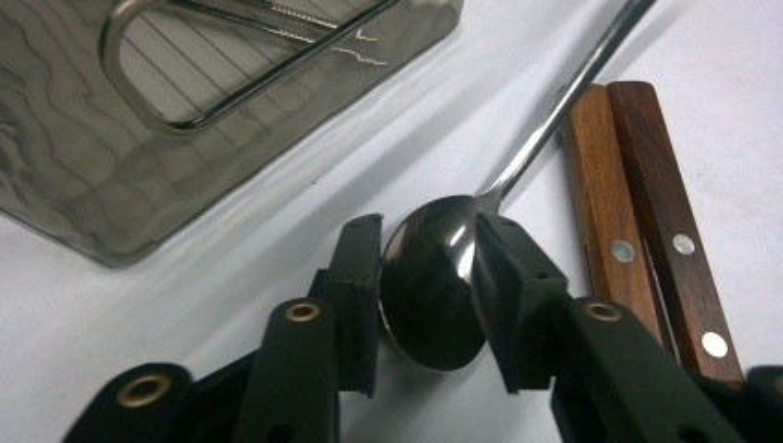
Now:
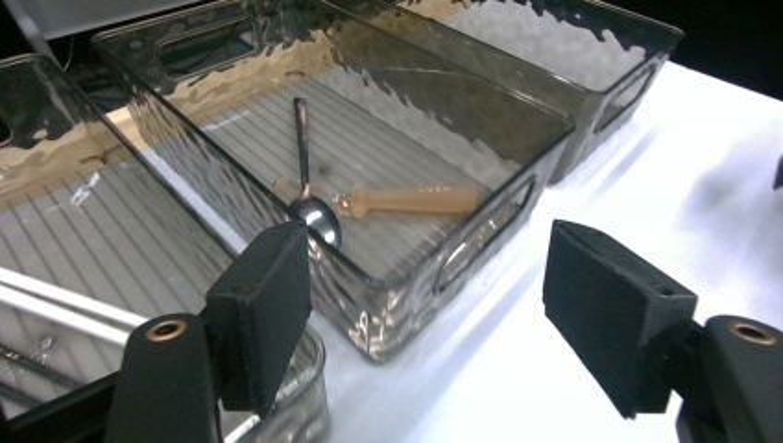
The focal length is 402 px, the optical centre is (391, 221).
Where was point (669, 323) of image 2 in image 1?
on the gripper
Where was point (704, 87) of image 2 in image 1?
out of view
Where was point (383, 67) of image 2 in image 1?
out of view
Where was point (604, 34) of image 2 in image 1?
out of view
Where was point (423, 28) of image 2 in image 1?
out of view
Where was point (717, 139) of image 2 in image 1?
out of view
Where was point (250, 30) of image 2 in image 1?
out of view
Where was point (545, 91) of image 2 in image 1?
out of view
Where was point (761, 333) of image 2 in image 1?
on the gripper
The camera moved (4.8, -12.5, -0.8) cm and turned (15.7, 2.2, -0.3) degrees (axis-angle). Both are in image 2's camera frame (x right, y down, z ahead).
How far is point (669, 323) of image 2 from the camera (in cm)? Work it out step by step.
Same point in image 1: it moves with the camera, so can't triangulate
Depth ≈ 6.6 cm
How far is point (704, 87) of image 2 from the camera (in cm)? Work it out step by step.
Same point in image 1: out of view, so can't triangulate
Depth ≈ 40.2 cm
